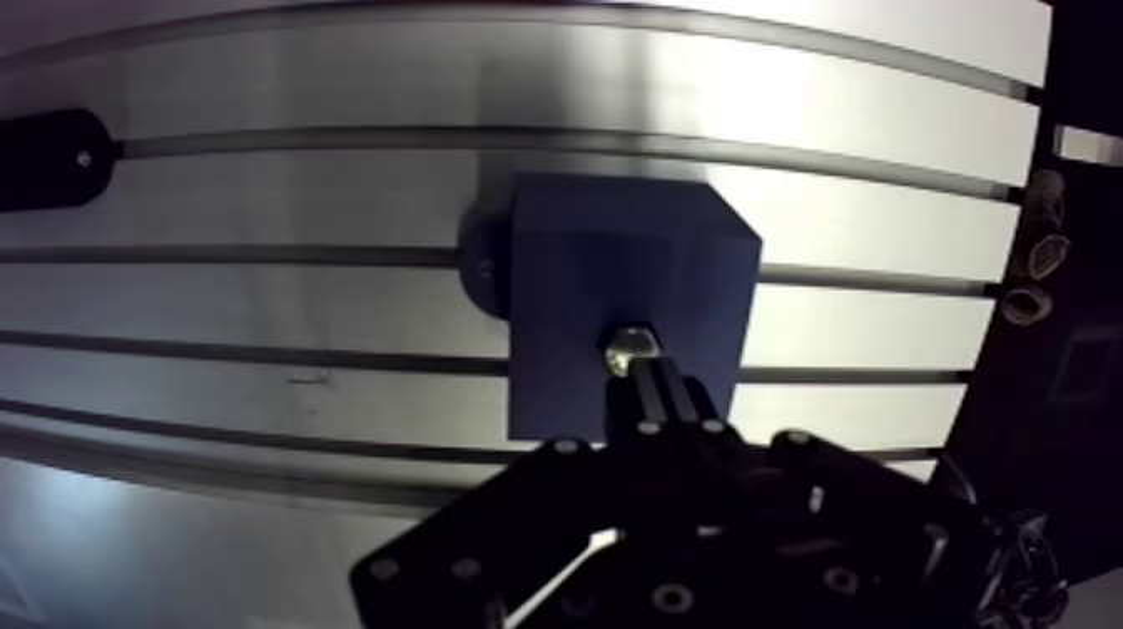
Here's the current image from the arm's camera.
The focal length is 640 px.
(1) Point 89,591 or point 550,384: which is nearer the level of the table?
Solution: It's point 89,591.
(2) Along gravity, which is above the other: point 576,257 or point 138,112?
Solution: Point 576,257 is higher.
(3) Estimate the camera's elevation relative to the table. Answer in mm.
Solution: The camera is at 242 mm.
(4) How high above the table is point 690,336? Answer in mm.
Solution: It's 70 mm up.
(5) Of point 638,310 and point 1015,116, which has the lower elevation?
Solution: It's point 1015,116.
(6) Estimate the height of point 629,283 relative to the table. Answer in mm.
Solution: It's 70 mm up.
